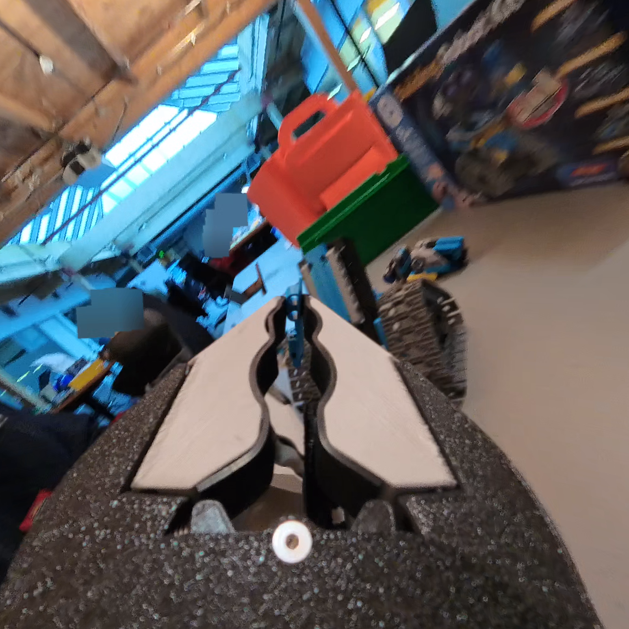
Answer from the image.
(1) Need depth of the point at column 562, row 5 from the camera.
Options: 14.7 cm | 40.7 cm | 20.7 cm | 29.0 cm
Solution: 29.0 cm
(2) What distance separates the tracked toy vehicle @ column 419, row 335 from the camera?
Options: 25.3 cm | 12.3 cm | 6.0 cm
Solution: 25.3 cm
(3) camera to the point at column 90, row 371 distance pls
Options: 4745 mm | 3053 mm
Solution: 3053 mm
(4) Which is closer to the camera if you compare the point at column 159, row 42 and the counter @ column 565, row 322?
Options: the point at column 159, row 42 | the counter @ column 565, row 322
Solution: the counter @ column 565, row 322
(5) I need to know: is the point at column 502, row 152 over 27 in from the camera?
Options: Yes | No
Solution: No
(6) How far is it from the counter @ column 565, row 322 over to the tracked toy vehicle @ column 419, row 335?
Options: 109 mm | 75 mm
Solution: 109 mm
